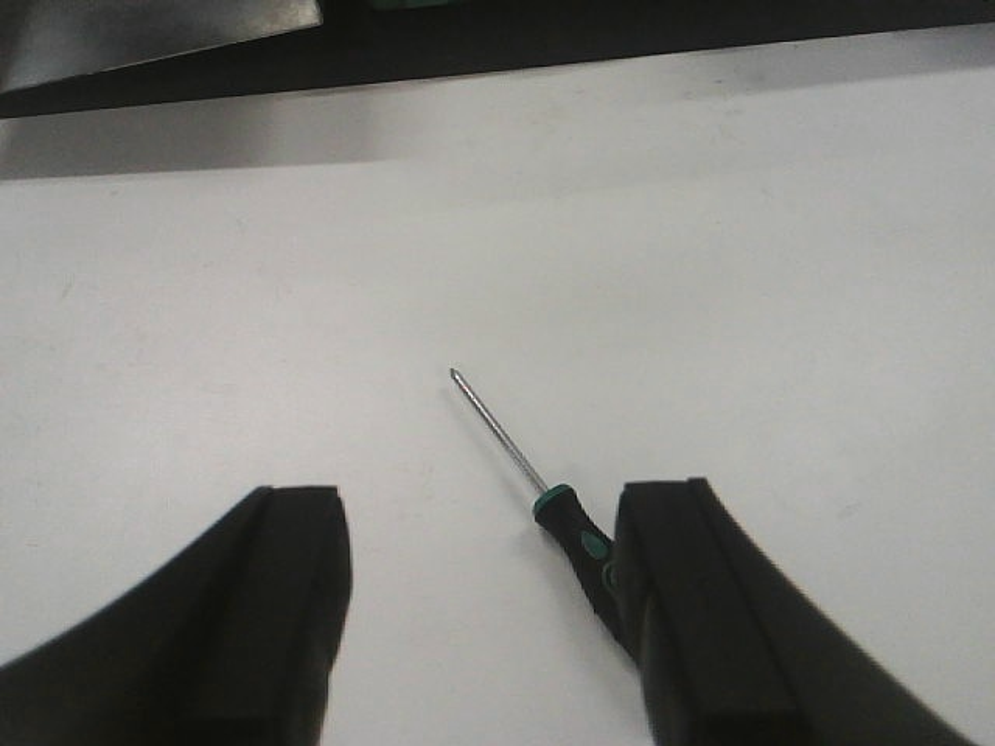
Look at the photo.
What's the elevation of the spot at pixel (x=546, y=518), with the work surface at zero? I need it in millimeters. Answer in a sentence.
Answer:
The spot at pixel (x=546, y=518) is 17 mm above the work surface.
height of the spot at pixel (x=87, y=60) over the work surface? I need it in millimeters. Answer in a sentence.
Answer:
Relative to the work surface, the height of the spot at pixel (x=87, y=60) is 69 mm.
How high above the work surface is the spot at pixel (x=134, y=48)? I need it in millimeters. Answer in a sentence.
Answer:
Measured up from the work surface, the spot at pixel (x=134, y=48) is at 73 mm.
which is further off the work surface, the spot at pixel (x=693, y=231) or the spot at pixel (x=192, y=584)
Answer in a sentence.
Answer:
Of the spot at pixel (x=693, y=231) and the spot at pixel (x=192, y=584), the spot at pixel (x=192, y=584) is higher.
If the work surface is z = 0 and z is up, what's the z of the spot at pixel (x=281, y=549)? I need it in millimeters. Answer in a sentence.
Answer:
Relative to the work surface, the height of the spot at pixel (x=281, y=549) is 301 mm.
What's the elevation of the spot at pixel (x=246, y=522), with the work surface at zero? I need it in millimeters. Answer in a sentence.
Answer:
Measured up from the work surface, the spot at pixel (x=246, y=522) is at 299 mm.
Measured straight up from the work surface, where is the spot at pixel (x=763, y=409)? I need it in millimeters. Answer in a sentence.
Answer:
Relative to the work surface, the height of the spot at pixel (x=763, y=409) is 0 mm.
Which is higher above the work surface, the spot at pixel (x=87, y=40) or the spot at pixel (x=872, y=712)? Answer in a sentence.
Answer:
Of the spot at pixel (x=87, y=40) and the spot at pixel (x=872, y=712), the spot at pixel (x=872, y=712) is higher.
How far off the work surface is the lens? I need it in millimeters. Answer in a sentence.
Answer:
The camera is 389 mm above the work surface.
